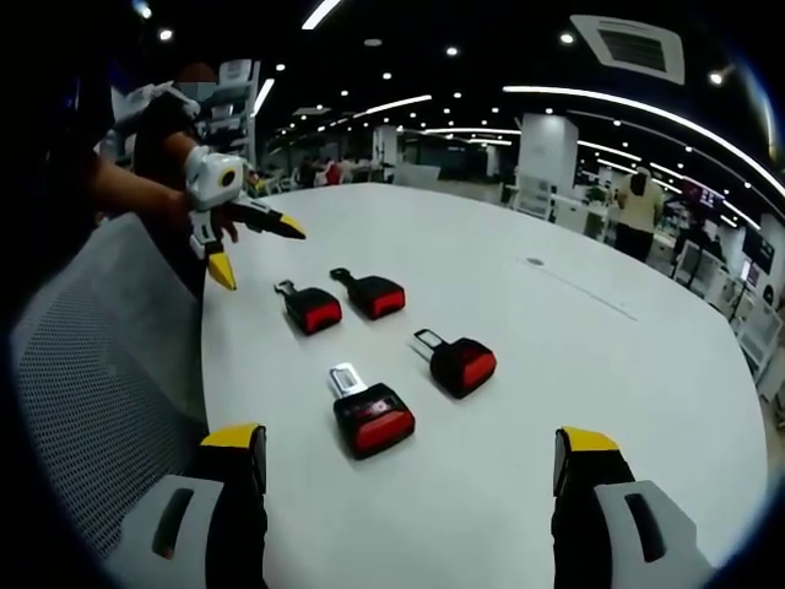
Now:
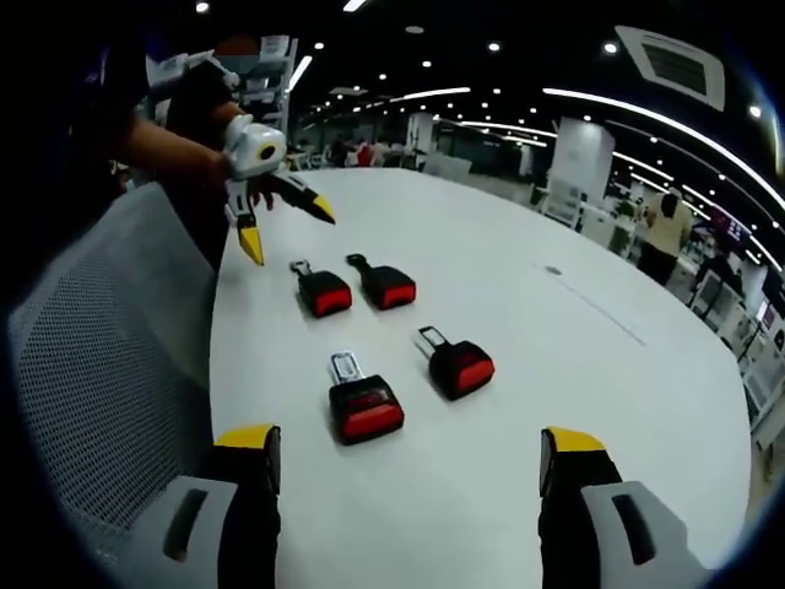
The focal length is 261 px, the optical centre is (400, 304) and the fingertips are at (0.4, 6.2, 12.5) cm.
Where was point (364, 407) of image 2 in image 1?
[373, 417]
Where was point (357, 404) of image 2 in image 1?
[365, 415]
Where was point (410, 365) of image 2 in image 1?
[410, 369]
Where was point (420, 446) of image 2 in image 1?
[432, 447]
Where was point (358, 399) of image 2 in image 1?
[365, 410]
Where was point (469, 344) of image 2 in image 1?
[467, 340]
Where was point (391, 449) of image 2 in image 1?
[405, 456]
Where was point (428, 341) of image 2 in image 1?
[425, 344]
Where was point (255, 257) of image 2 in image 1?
[227, 281]
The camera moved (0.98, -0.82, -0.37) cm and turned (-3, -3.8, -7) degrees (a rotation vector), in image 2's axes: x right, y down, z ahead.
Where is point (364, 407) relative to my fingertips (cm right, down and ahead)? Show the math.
In image 1: (373, 417)
Lens distortion: small
Without the rotation = (373, 417) rotated by (3, 3.8, 7) degrees = (378, 398)
Parallax in x = 378 - 364 = 14 px
Pixels from centre = 378 - 400 = -22 px
Depth = (focal length * move right - pixels from centre * move ahead) / parallax = (261 * 0.98 - (-22) * (-0.37)) / 14 = (255.78 - 8.14) / 14 = 247.64 / 14 = 17.7 cm
Right of the camera: about -2.6 cm
Down from the camera: about 7.4 cm
From the fingertips = (right, down, depth) - fingertips = (-2.6, 7.4, 17.7) - (0.4, 6.2, 12.5) = (-3.0, 1.2, 5.2) cm
Between the fingers? no
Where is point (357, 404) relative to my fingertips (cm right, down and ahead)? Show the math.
In image 1: (365, 415)
Lens distortion: small
Without the rotation = (365, 415) rotated by (3, 3.8, 7) degrees = (371, 395)
Parallax in x = 371 - 357 = 14 px
Pixels from centre = 371 - 400 = -29 px
Depth = (focal length * move right - pixels from centre * move ahead) / parallax = (261 * 0.98 - (-29) * (-0.37)) / 14 = (255.78 - 10.73) / 14 = 245.05 / 14 = 17.5 cm
Right of the camera: about -3.1 cm
Down from the camera: about 7.1 cm
From the fingertips = (right, down, depth) - fingertips = (-3.1, 7.1, 17.5) - (0.4, 6.2, 12.5) = (-3.5, 0.9, 5.0) cm
Between the fingers? no
